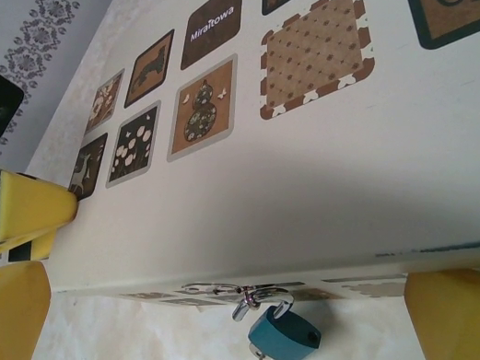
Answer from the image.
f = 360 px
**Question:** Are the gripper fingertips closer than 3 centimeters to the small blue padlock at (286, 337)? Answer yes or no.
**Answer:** No.

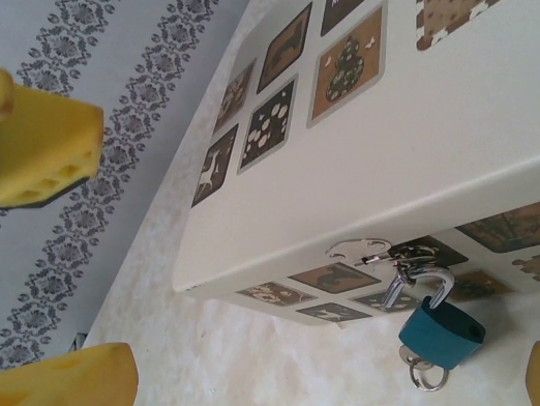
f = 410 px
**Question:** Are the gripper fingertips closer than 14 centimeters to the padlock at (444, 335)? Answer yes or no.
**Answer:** Yes.

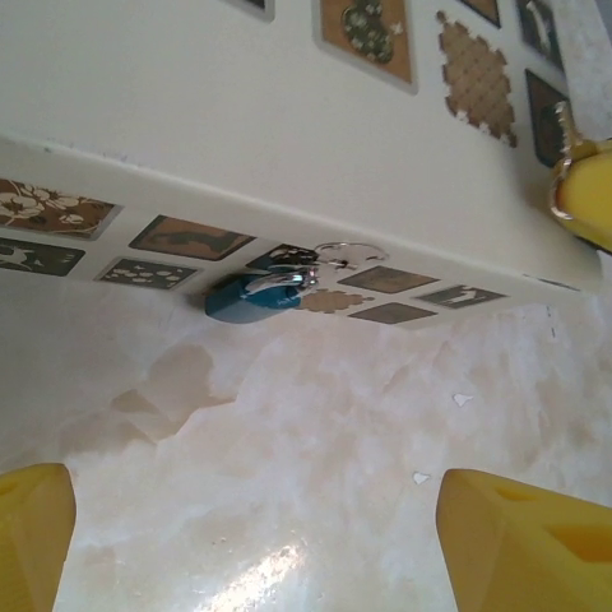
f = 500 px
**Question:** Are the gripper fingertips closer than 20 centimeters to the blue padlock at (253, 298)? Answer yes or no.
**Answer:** Yes.

